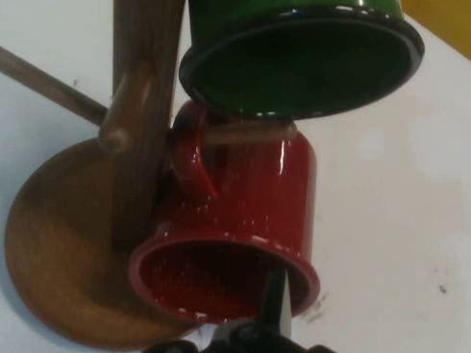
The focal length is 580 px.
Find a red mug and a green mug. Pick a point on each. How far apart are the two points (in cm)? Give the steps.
Red mug: at (234, 219), depth: about 27.0 cm
Green mug: at (302, 35), depth: about 24.9 cm
Difference in the image plane: about 8.7 cm
Depth difference = 27.0 - 24.9 = 2.1 cm
Total distance = sqrt(difference in the image plane^2 + depth difference^2) = sqrt(8.7^2 + 2.1^2) = 8.9 cm
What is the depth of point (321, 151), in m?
0.472
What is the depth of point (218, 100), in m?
0.232
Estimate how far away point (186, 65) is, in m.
0.200
